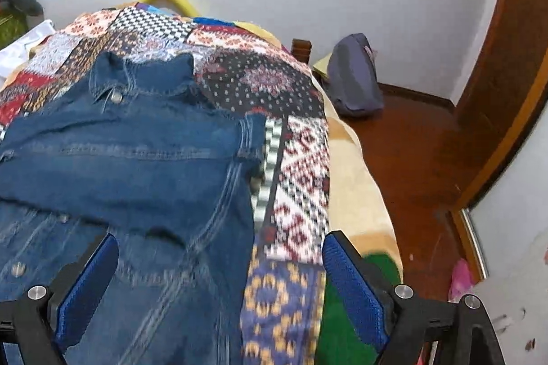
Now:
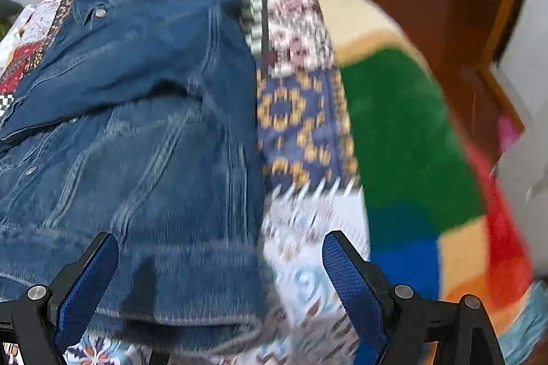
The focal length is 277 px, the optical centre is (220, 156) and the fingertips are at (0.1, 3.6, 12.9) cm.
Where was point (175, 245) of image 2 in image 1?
out of view
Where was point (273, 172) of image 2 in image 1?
[246, 353]
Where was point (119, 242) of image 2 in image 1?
out of view
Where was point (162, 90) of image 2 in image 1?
[160, 234]
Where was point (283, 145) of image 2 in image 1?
[260, 333]
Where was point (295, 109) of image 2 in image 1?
[278, 301]
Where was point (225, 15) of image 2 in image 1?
[242, 179]
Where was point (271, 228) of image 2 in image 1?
out of view
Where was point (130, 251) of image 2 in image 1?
out of view
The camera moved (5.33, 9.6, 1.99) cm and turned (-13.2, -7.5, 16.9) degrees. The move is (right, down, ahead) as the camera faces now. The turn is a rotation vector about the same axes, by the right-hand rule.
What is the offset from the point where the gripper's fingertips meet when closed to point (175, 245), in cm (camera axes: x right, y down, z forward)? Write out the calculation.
Same point in image 1: out of view, so can't triangulate
Depth by eye ≈ 13.9 cm
Right of the camera ≈ -2.3 cm
Down from the camera ≈ 4.7 cm
Offset = (right, down, depth) - fingertips = (-2.3, 4.7, 13.9) - (0.1, 3.6, 12.9) = (-2.4, 1.1, 1.0) cm
Between the fingers? maybe
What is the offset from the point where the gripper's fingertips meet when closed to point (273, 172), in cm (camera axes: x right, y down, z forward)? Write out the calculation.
Same point in image 1: (246, 353)
Lens distortion: too large to triangulate
Depth by eye ≈ 20.3 cm
Right of the camera = (x - centre x) · depth / focal length = (273 - 220) · 20.3 / 277 = 3.9 cm
Down from the camera = (y - centre y) · depth / focal length = (172 - 156) · 20.3 / 277 = 1.2 cm
Offset = (right, down, depth) - fingertips = (3.9, 1.2, 20.3) - (0.1, 3.6, 12.9) = (3.8, -2.4, 7.4) cm
Between the fingers? no
